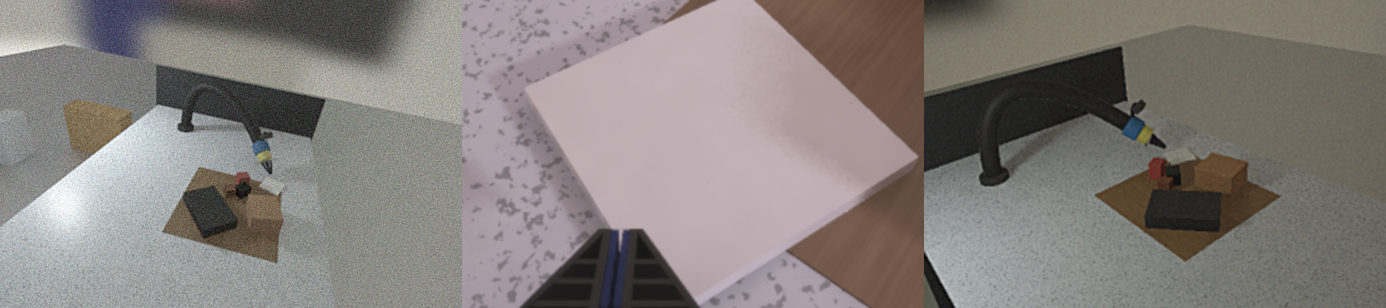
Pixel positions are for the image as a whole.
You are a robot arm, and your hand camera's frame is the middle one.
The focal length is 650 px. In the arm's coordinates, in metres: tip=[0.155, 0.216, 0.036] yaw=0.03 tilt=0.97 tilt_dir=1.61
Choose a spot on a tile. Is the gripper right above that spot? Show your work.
Tile: at (717, 141)
Going straight down, the gripper lands at: (628, 290)
Error right in the picture ≈ 0.025 m
Error up in the picture ≈ 0.040 m
Picture right, in the arm's axes = (cos(yaw), sin(yaw)) = (cos(0.03), sin(0.03)) = (1.000, 0.030)
Picture up, in the arm's axes = (-sin(yaw), cos(yaw)) = (-0.030, 1.000)
Move = error right * picture right + error up * picture up = 0.025 * (1.000, 0.030) + 0.040 * (-0.030, 1.000) = (0.024, 0.041) m
New position = tip + move = (0.155, 0.216) + (0.024, 0.041) = (0.179, 0.257) m
Length of the move = sqrt(0.024^2 + 0.041^2) = 0.048 m
Lined up (within 0.02 m)? 0.048 >= 0.02, so no
